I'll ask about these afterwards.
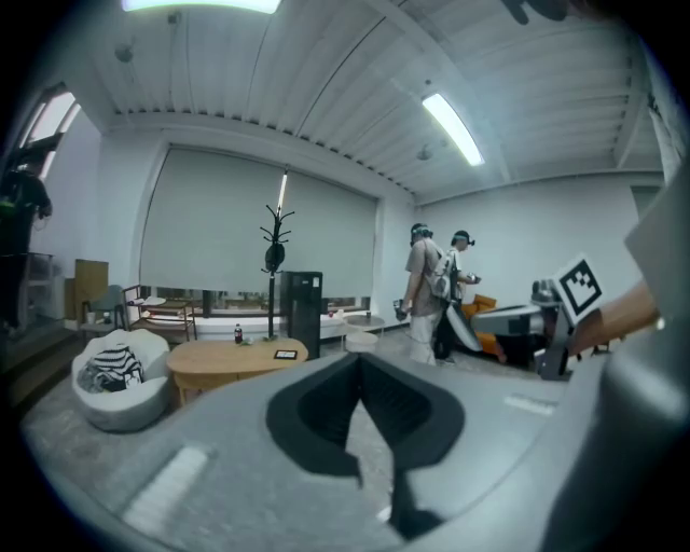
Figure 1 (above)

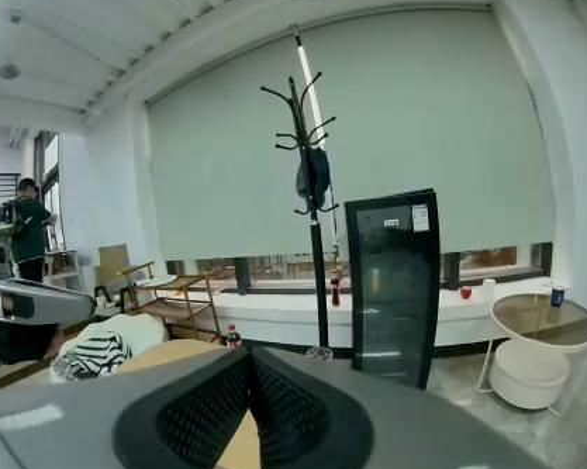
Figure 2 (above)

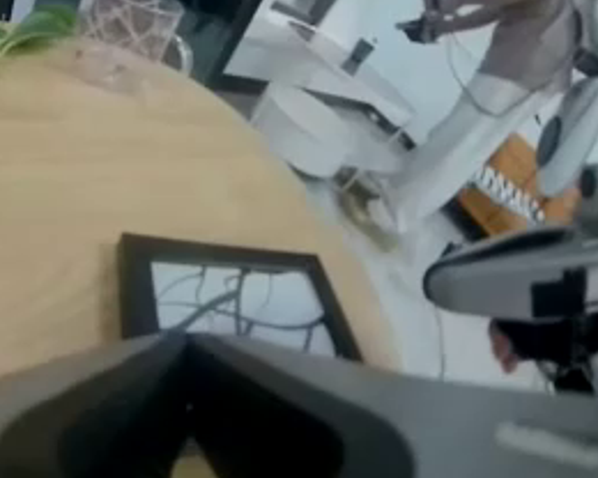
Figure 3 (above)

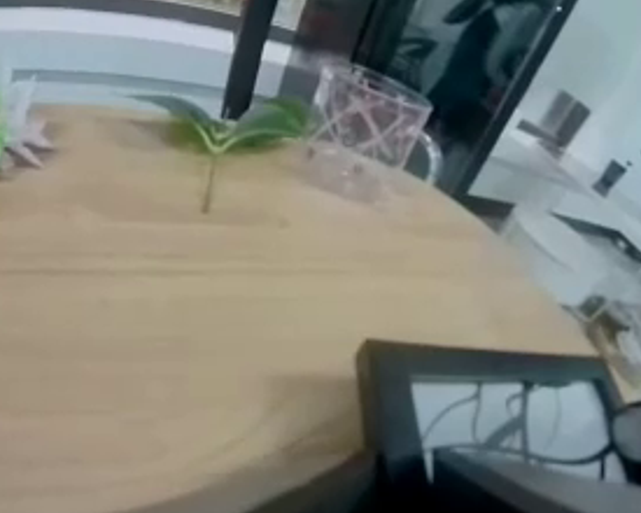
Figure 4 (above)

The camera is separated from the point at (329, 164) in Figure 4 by 0.9 ft.
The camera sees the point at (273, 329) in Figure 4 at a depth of 0.5 ft.
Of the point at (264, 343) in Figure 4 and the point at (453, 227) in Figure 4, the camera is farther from the point at (453, 227) in Figure 4.
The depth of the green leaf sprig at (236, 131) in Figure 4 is 0.8 ft.
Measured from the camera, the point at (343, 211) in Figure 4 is 0.8 ft away.
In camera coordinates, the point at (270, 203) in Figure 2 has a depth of 5.1 ft.
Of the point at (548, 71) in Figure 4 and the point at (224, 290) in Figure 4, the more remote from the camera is the point at (548, 71) in Figure 4.
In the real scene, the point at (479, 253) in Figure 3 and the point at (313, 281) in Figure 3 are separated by 0.3 ft, point to point.
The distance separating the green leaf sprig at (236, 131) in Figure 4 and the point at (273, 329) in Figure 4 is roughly 0.5 ft.
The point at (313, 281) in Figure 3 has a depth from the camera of 0.8 ft.
